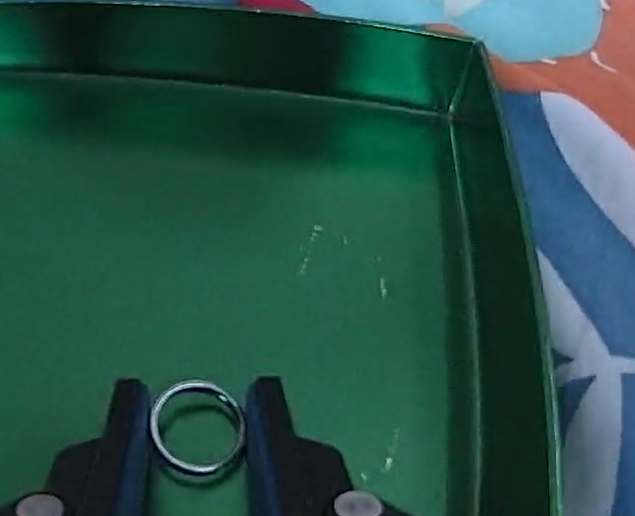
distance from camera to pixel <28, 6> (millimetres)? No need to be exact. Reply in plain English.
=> Roughly 168 millimetres.
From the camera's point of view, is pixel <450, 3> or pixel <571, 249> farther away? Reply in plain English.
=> It would be pixel <450, 3>.
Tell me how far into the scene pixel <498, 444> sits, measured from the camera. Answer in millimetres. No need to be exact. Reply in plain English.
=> About 123 millimetres from the camera.
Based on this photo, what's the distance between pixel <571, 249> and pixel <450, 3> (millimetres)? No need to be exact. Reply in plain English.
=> Looks like 136 millimetres.
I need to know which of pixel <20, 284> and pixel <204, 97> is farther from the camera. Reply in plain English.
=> Pixel <204, 97> is further away.
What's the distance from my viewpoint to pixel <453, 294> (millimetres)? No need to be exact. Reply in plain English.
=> Roughly 156 millimetres.
